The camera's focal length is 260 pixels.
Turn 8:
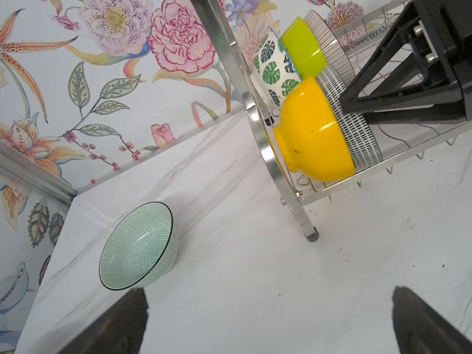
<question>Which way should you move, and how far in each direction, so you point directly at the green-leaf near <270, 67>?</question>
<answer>Right 0.5 centimeters and up 3.9 centimeters.</answer>
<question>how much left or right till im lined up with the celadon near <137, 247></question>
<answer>Left 19.5 centimeters.</answer>
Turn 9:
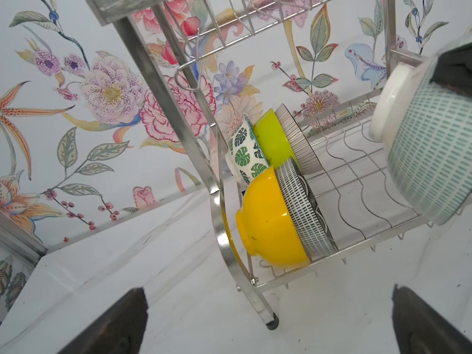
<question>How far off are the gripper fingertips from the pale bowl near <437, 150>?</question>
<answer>10.3 centimeters.</answer>
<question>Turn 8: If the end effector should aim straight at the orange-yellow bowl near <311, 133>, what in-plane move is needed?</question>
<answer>Right 4.1 centimeters and up 0.3 centimeters.</answer>
